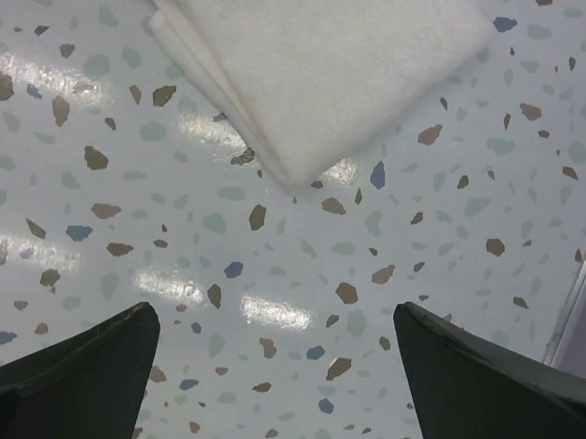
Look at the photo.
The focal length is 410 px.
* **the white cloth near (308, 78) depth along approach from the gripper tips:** 19.1 centimetres
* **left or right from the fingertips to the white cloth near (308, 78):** right
